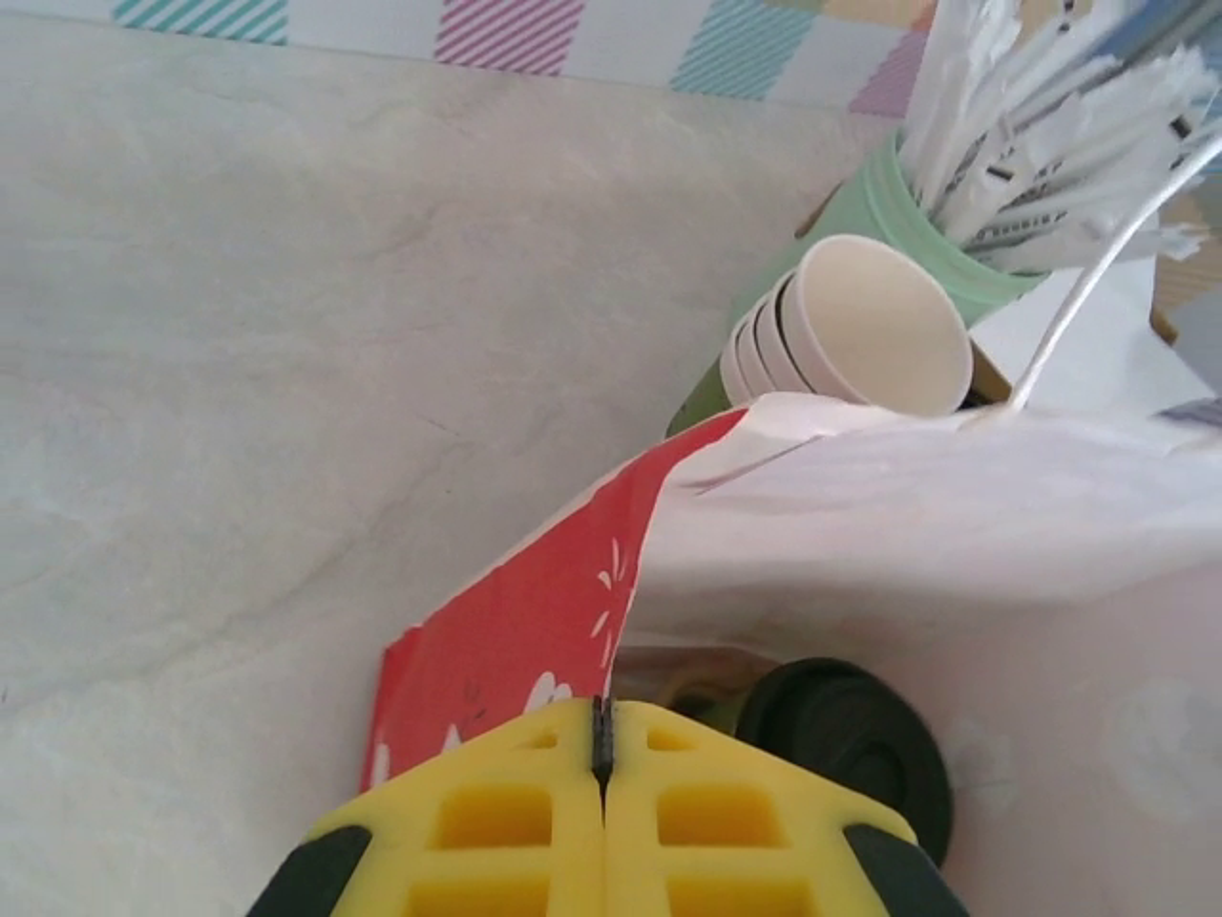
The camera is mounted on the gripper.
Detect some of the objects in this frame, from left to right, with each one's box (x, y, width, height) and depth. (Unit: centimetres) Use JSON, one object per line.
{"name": "green cup", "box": [666, 359, 65, 78], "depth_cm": 36.1}
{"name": "white paper cup", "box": [718, 317, 36, 90], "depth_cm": 33.5}
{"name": "green cup", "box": [733, 134, 313, 193], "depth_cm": 36.3}
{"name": "white paper cup", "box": [735, 309, 42, 88], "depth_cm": 32.0}
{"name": "white paper cup", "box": [752, 273, 61, 121], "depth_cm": 30.8}
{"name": "white paper cup", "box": [779, 235, 193, 181], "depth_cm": 34.4}

